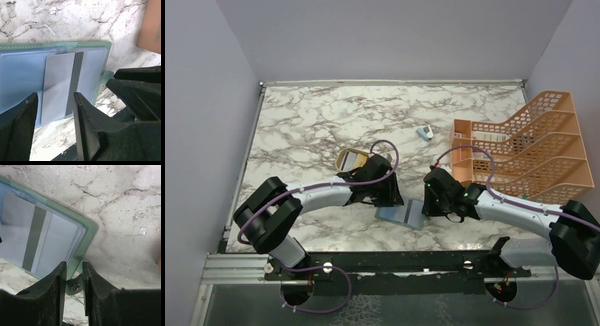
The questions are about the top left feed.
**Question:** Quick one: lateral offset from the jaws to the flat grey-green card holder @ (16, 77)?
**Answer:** Left: 3.5 cm

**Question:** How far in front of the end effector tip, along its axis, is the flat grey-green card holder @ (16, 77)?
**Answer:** 1.0 cm

